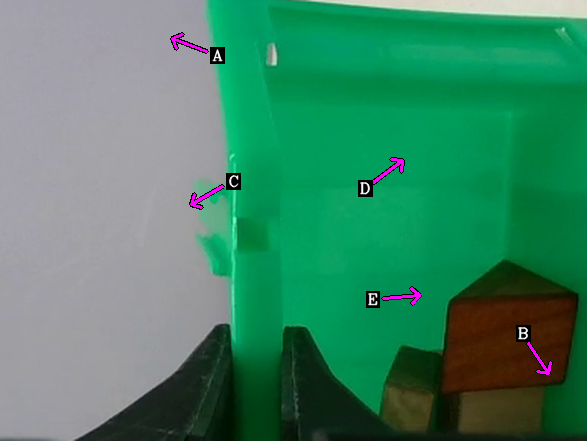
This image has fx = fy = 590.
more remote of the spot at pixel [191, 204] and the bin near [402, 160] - The spot at pixel [191, 204].
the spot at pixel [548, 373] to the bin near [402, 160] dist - 8.5 cm.
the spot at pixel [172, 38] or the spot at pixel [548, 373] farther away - The spot at pixel [172, 38].
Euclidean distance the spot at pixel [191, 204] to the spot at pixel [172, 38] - 18.5 cm.
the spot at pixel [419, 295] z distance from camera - 21.3 cm.
